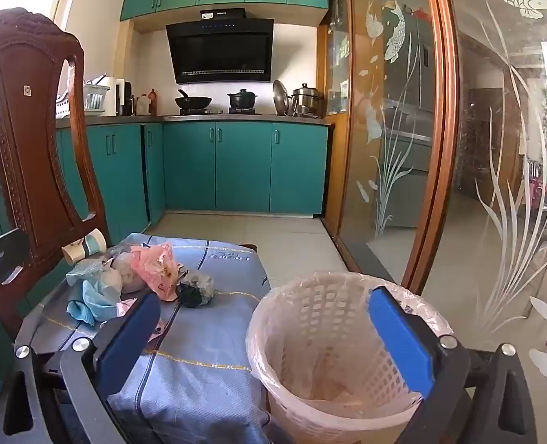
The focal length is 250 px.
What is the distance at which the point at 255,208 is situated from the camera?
2013mm

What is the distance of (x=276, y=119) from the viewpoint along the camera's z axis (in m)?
1.765

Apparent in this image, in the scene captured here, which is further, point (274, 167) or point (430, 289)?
point (274, 167)

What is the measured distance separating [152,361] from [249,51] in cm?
226.5

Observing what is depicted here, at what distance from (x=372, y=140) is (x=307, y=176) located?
869 mm

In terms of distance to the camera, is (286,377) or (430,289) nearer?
(286,377)

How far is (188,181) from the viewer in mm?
1896

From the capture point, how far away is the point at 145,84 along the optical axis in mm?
2016

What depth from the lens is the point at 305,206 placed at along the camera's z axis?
203.2cm

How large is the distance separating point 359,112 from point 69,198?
4.462ft

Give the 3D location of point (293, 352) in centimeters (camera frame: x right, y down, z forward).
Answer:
(3.7, 23.0, 39.9)

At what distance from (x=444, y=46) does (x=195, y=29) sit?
192.6cm

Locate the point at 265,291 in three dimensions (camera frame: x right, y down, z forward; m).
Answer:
(-0.014, 0.134, 0.473)

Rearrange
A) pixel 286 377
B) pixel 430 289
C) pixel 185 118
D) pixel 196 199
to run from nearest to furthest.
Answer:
pixel 286 377, pixel 430 289, pixel 185 118, pixel 196 199

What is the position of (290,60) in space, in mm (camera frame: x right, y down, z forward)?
(173, -1555, 2053)

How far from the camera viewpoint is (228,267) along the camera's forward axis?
1.688 ft

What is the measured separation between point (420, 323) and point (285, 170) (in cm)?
188.7

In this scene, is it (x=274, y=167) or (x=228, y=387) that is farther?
(x=274, y=167)

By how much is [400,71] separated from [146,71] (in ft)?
7.700

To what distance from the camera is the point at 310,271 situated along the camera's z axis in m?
1.347

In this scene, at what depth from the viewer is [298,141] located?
6.002 ft

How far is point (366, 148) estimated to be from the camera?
118.0cm

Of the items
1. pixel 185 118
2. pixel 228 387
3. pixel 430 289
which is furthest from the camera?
pixel 185 118
